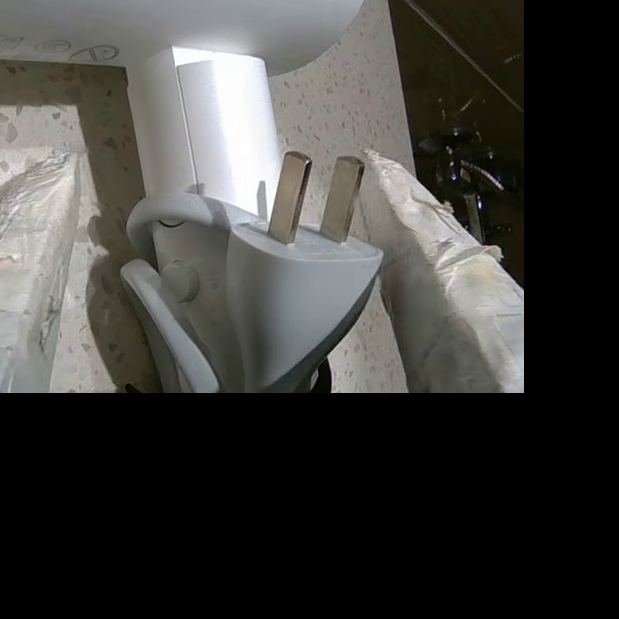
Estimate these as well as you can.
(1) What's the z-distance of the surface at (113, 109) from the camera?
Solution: 22.5cm
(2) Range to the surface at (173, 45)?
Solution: 16.9cm
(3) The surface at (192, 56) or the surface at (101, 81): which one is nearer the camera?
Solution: the surface at (192, 56)
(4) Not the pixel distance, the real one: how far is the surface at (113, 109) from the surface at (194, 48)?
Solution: 6.9cm
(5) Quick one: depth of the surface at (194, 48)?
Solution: 17.3cm
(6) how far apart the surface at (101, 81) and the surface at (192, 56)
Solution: 6.8cm
